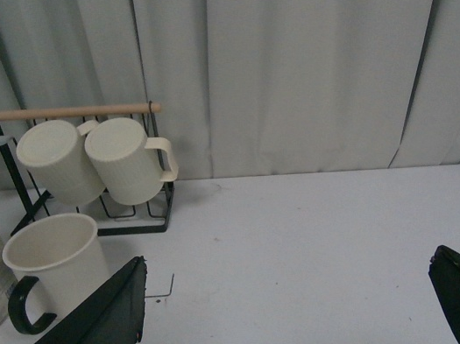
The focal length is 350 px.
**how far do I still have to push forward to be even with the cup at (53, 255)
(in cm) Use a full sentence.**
Only counting the approach direction, the cup at (53, 255) is forward of the fingertip plane by 25 cm.

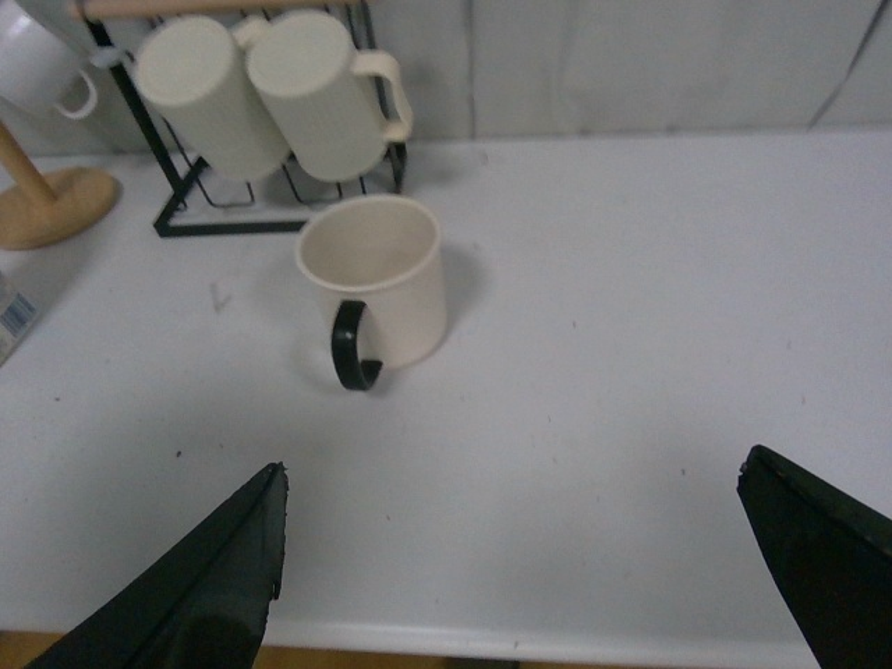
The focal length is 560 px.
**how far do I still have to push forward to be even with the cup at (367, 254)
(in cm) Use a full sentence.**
Only counting the approach direction, the cup at (367, 254) is forward of the fingertip plane by 31 cm.

